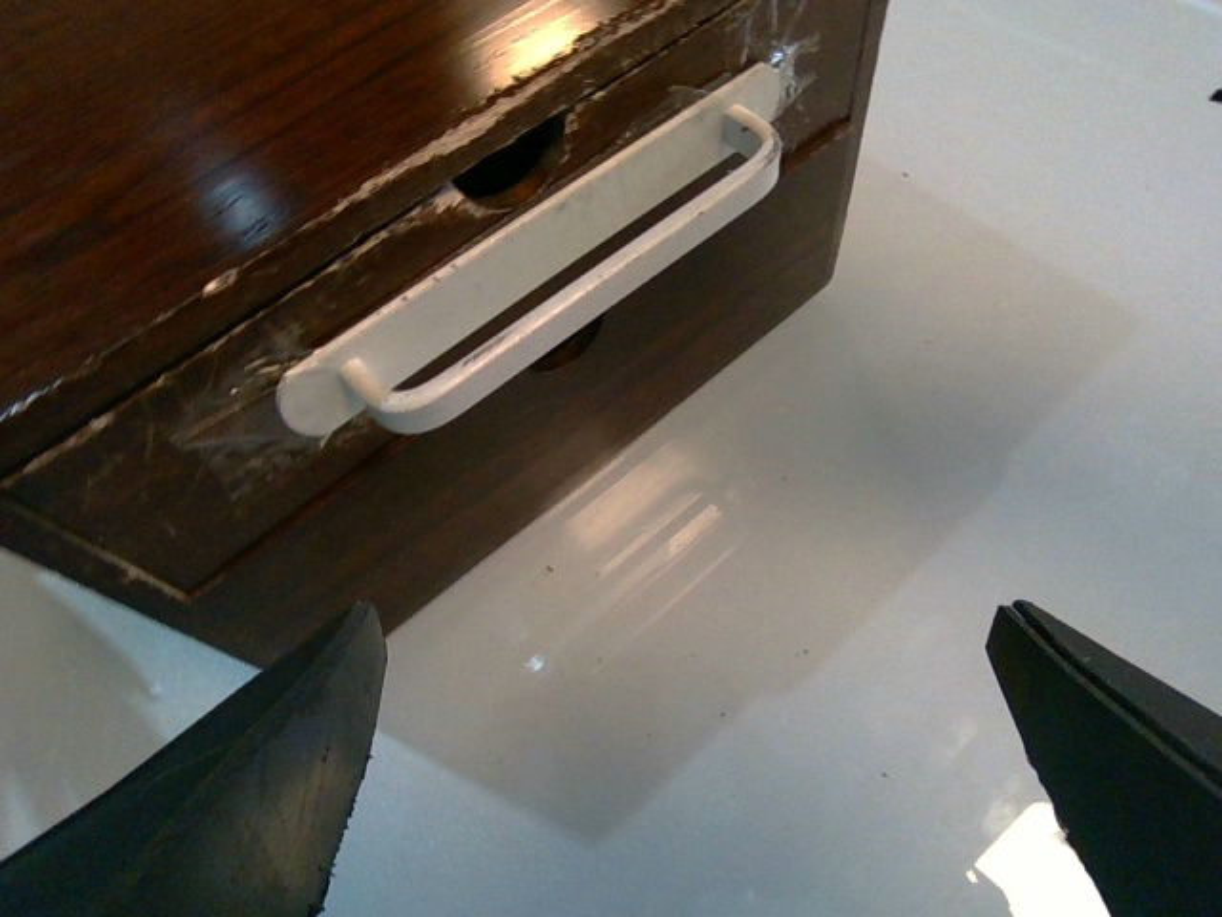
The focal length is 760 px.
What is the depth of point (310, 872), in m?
0.083
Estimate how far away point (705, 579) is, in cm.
36.0
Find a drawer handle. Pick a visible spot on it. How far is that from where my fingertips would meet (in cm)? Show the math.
Where the fingertips would meet: pixel (677, 629), depth ≈ 10.2 cm
Drawer handle: pixel (350, 377), depth ≈ 21.4 cm
Ahead = object depth − fingertip depth = 21.4 − 10.2 = 11.2 cm
Right of the fingertips ≈ -8.2 cm
Down from the fingertips ≈ -4.7 cm
Total distance = √(ahead² + right² + down²) = √(11.2² + (-8.2)² + (-4.7)²) = 14.7 cm
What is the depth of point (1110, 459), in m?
0.367
